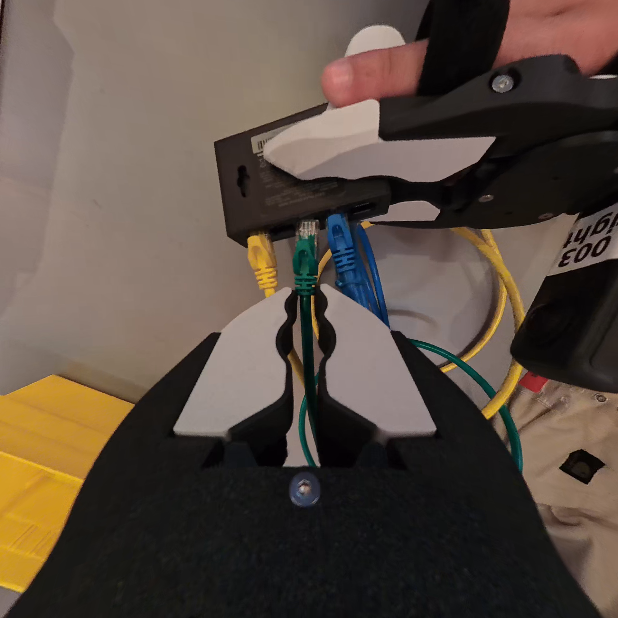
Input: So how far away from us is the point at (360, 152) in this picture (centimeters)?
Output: 10.1 centimeters.
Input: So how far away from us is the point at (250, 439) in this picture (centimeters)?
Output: 6.7 centimeters.
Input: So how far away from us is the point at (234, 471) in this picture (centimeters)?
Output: 5.2 centimeters.
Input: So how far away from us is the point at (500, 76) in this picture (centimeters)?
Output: 7.9 centimeters.
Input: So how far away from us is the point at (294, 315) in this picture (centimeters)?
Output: 12.3 centimeters.
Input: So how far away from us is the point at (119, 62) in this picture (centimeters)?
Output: 21.4 centimeters.
